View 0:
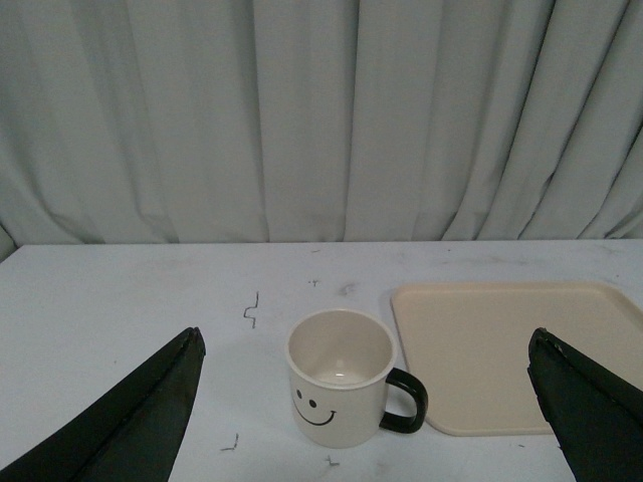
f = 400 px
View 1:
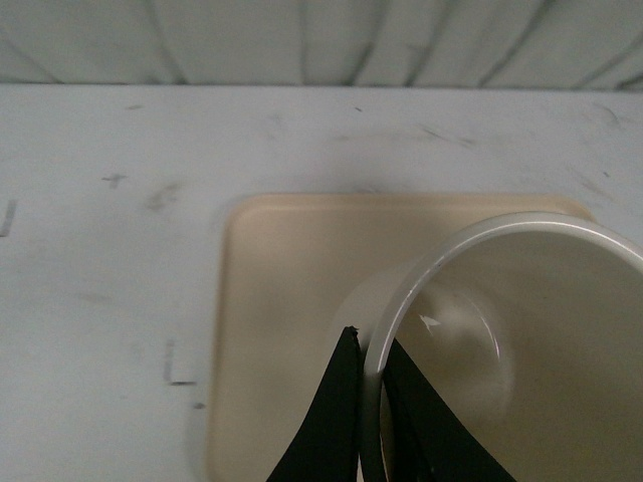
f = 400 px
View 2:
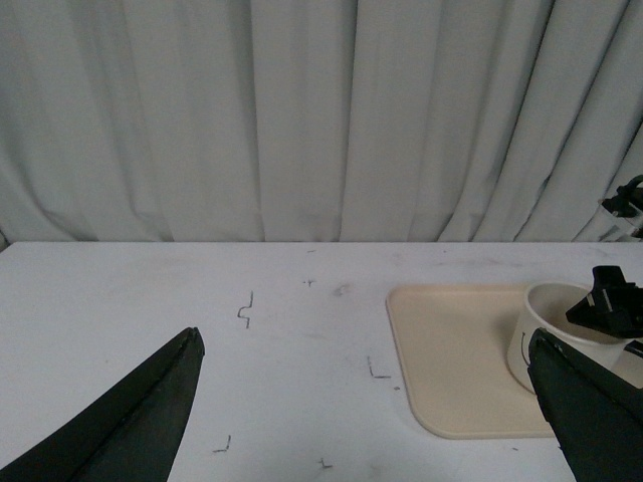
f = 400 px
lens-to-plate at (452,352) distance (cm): 44.1
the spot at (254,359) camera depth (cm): 43.2
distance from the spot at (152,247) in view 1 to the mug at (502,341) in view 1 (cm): 25.3
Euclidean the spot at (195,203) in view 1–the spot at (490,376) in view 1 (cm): 25.3
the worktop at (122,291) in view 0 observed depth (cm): 54.0
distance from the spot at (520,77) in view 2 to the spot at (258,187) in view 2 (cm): 36.7
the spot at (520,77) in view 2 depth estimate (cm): 49.1
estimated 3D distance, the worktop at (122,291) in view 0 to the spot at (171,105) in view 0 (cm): 25.4
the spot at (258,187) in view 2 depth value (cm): 57.1
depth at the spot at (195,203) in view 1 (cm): 32.5
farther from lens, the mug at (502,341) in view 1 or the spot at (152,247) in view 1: spot at (152,247) in view 1
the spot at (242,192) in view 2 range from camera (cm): 57.5
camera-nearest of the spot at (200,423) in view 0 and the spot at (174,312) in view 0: spot at (200,423) in view 0
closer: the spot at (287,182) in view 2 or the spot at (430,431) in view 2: spot at (430,431) in view 2
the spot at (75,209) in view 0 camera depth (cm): 59.6
